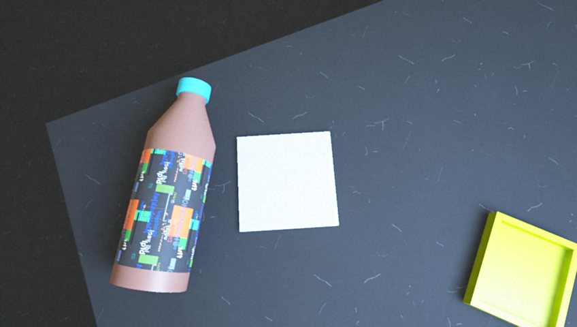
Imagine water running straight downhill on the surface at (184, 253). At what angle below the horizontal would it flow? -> 65 degrees
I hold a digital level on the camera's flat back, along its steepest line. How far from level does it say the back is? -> 14 degrees
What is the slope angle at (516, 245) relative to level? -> 0 degrees
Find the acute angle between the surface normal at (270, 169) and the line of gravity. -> 0 degrees
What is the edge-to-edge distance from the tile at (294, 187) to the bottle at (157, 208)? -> 0.024 metres
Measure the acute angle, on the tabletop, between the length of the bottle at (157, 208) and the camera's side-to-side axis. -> 82 degrees
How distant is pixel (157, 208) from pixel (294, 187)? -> 0.126 metres
